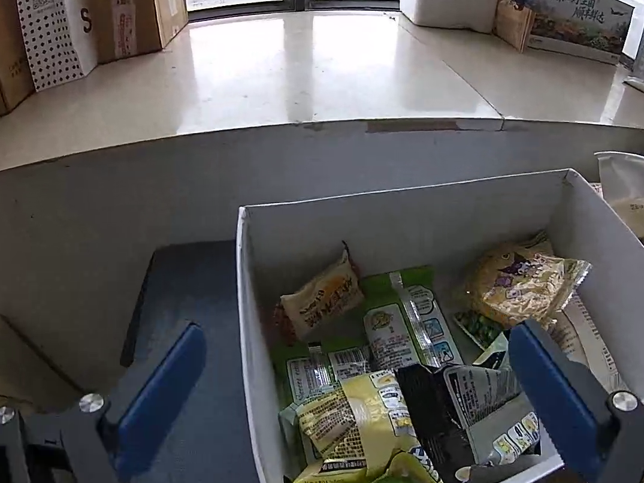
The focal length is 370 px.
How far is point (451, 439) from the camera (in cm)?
17.9
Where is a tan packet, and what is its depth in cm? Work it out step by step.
Position in the image: (322, 296)
Opposite edges: (283, 331), (356, 271)
Apparent size = sqrt((356 - 283)^2 + (331 - 271)^2) = 94 px
Actual size ≈ 7.1 cm
Distance from the camera = focal length * actual size / apparent size = 370 * 7.1 / 94 = 27.9 cm
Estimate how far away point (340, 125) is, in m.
0.32
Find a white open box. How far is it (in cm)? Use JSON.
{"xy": [637, 281], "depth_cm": 23.0}
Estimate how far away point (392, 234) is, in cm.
28.2
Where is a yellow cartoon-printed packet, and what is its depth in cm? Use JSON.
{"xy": [523, 287], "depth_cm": 27.0}
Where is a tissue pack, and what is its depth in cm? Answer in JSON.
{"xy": [637, 192], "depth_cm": 31.8}
